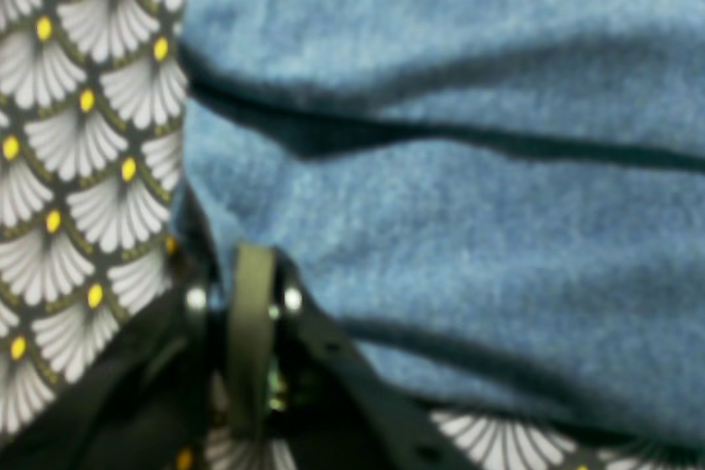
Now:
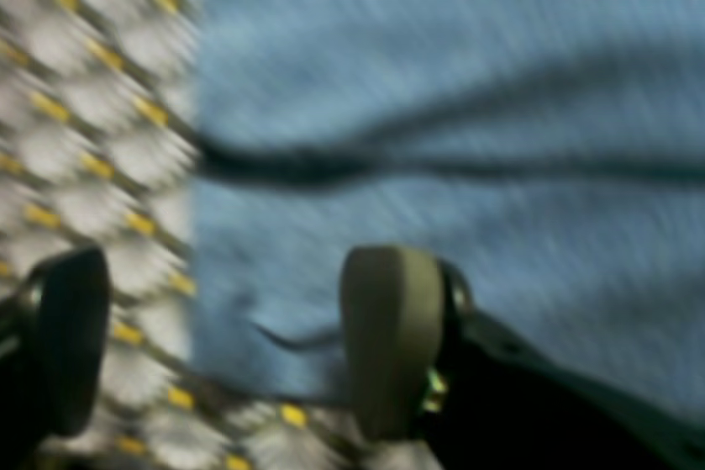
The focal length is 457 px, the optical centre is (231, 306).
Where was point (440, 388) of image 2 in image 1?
on the gripper
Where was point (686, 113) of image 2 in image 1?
out of view
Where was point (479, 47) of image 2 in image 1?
[483, 271]
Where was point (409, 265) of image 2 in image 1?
moved
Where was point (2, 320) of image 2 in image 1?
on the gripper
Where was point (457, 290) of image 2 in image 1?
on the gripper
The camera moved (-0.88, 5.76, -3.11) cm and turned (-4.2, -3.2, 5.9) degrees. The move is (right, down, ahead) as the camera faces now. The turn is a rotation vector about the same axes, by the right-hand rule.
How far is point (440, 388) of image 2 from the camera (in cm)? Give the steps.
In image 1: it moves with the camera, so can't triangulate
Estimated depth ≈ 8.0 cm
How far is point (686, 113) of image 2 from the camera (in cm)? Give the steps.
In image 1: out of view, so can't triangulate
Estimated depth ≈ 13.2 cm
